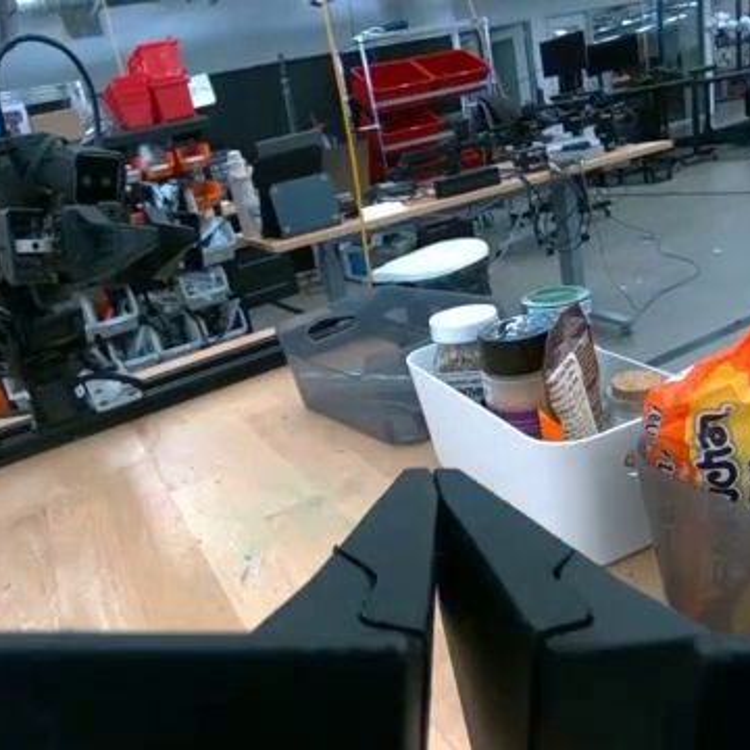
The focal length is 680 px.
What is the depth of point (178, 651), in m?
0.035
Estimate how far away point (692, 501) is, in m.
0.270
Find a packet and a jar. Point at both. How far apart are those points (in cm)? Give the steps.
Packet: pixel (571, 403), depth ≈ 36.1 cm
Jar: pixel (515, 336), depth ≈ 37.1 cm
Gap in the image plane ≈ 4.6 cm
Depth gap = 37.1 - 36.1 = 1.0 cm
Distance = sqrt(gap in the image plane^2 + depth gap^2) = sqrt(4.6^2 + 1.0^2) = 4.7 cm
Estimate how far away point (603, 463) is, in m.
0.334
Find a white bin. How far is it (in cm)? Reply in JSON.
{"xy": [565, 482], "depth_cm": 33.6}
